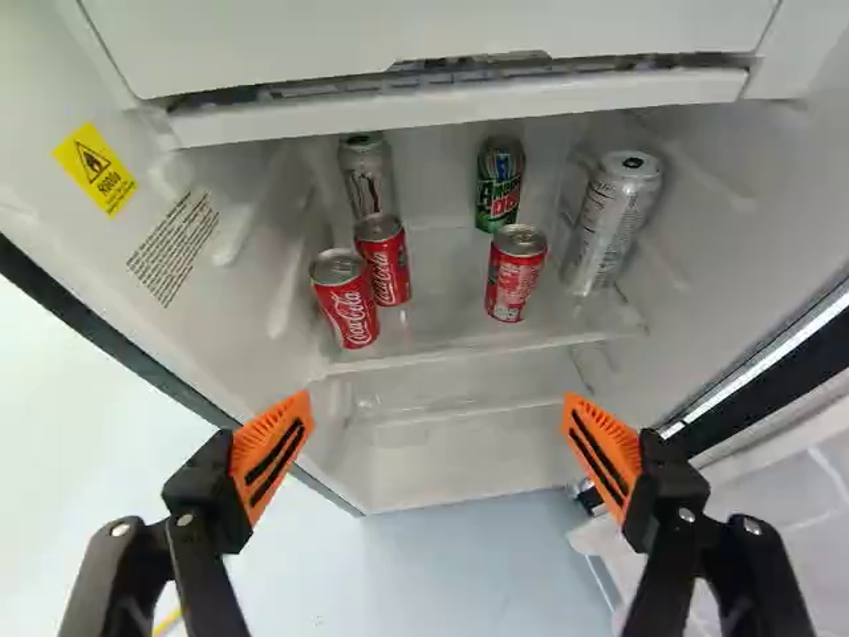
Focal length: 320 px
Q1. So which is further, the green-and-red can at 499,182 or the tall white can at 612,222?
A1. green-and-red can

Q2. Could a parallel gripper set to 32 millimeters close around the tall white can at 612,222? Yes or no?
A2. no

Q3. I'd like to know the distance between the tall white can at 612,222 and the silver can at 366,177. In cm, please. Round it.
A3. 28

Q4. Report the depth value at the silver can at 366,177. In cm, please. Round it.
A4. 38

